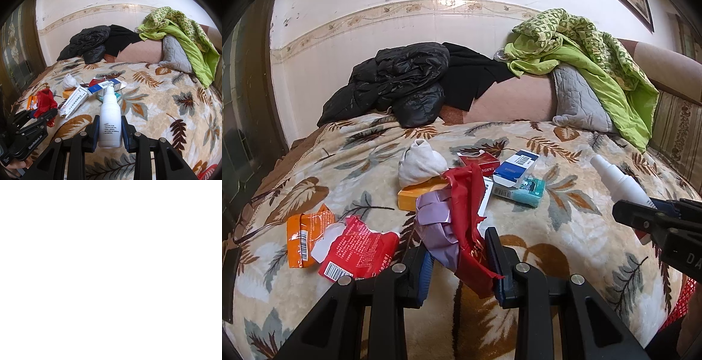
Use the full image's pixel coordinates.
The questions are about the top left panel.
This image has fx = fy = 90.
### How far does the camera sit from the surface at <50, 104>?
158 millimetres

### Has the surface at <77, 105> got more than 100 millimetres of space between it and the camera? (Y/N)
Y

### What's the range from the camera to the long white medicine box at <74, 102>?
244 millimetres

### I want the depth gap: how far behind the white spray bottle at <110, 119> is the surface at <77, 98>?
148 millimetres

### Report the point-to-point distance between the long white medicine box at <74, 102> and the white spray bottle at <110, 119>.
177 millimetres

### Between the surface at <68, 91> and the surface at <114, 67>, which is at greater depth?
the surface at <114, 67>

